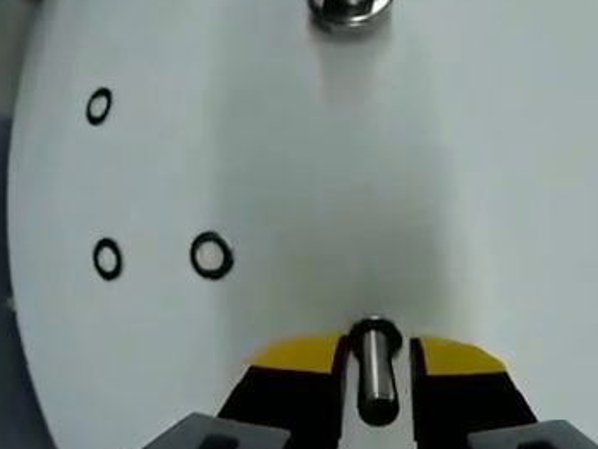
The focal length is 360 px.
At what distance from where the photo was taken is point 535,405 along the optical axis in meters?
0.117

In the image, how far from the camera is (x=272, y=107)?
0.142m

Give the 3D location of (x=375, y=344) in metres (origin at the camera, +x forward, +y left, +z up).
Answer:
(0.119, -0.025, -0.042)

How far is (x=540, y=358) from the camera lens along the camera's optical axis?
0.118 m

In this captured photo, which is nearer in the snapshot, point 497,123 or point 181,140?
point 497,123

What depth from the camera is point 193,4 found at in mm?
152

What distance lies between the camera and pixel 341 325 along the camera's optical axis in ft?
0.440

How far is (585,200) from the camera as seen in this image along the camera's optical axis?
11.6 centimetres

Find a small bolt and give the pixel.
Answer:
[375, 391]

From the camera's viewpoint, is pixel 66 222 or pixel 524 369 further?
pixel 66 222

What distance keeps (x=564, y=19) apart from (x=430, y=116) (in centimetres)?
9.1

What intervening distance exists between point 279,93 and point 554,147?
0.382 feet

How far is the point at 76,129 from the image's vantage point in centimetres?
16.3

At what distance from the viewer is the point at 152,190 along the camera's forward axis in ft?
0.496

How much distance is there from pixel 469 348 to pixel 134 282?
0.446ft

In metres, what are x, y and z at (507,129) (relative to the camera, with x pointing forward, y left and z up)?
(0.123, -0.082, 0.036)

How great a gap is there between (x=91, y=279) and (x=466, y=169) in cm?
17.6

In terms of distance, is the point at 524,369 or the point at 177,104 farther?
the point at 177,104
